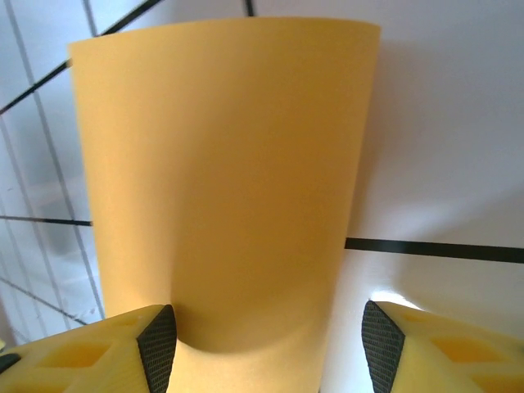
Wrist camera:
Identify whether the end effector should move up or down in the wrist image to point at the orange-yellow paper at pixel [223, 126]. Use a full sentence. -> In the wrist camera image, pointing straight at the orange-yellow paper requires the gripper to move up.
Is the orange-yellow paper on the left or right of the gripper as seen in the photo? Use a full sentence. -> Measured against the claw, the orange-yellow paper lies left.
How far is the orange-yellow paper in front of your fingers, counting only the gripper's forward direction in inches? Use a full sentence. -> Along where the gripper points, the separation between its tips and the orange-yellow paper is 0.4 inches.
